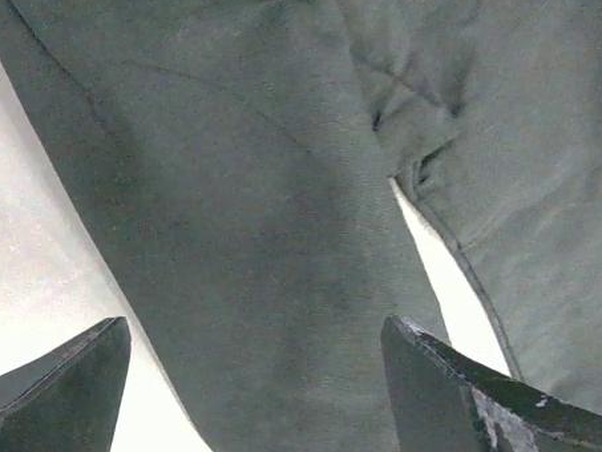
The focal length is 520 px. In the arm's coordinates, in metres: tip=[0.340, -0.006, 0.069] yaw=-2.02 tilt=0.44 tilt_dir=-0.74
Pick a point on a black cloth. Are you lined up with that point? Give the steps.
Black cloth: at (226, 99)
Spot straight below the gripper: (237, 262)
Error right in the image ≈ -0.003 m
Error up in the image ≈ 0.059 m
Image right, in the arm's axes = (cos(yaw), sin(yaw)) = (cos(-2.02), sin(-2.02)) = (-0.434, -0.901)
Image up, in the arm's axes = (-sin(yaw), cos(yaw)) = (0.901, -0.434)
Move = error right × image right + error up × image up = -0.003 × (-0.434, -0.901) + 0.059 × (0.901, -0.434) = (0.054, -0.023) m
New position = tip + move = (0.340, -0.006) + (0.054, -0.023) = (0.394, -0.029) m
Length of the move = √(0.054² + (-0.023)²) = 0.059 m
Lined up (within 0.02 m)? 0.059 ≥ 0.02, so no
